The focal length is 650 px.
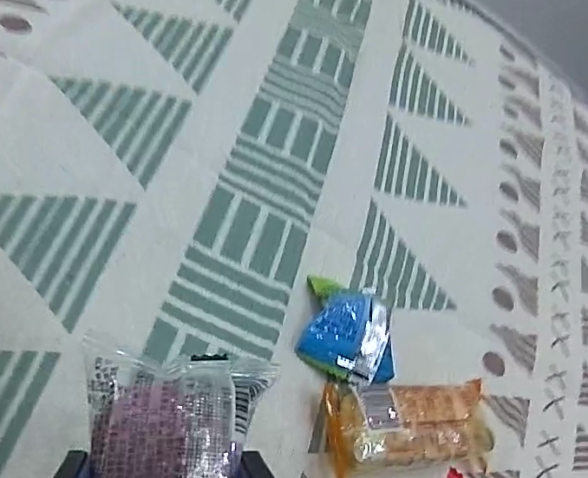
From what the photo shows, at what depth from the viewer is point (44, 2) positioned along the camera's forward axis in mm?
325

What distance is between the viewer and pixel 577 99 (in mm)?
581

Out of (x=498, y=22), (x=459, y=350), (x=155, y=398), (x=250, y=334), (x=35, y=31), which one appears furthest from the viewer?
(x=498, y=22)

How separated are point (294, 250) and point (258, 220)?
0.02 meters

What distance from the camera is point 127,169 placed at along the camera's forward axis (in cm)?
29.4

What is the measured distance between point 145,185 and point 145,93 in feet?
0.20

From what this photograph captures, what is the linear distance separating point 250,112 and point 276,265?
3.78 inches

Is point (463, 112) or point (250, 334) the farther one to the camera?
point (463, 112)

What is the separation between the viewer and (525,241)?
425 millimetres

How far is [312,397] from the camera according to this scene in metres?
0.28

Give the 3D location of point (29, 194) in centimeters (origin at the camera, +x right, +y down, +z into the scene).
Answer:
(-11.3, -2.1, 26.2)

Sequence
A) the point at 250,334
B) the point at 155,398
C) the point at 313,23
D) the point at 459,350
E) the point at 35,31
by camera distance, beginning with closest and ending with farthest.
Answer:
the point at 155,398, the point at 250,334, the point at 35,31, the point at 459,350, the point at 313,23

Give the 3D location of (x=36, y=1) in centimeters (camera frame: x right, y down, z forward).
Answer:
(-13.6, -13.6, 32.3)

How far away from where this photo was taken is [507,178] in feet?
1.47

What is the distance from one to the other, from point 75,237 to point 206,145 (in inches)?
3.68

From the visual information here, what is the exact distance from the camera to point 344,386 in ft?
0.91

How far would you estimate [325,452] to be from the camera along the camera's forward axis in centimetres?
27.1

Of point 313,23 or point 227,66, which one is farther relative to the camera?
point 313,23

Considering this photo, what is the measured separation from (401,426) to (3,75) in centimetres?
24.8

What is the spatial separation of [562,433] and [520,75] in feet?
1.04

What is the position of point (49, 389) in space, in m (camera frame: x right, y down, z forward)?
(-0.091, 0.056, 0.225)

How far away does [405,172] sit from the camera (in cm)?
39.5

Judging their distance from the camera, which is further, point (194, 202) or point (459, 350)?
point (459, 350)
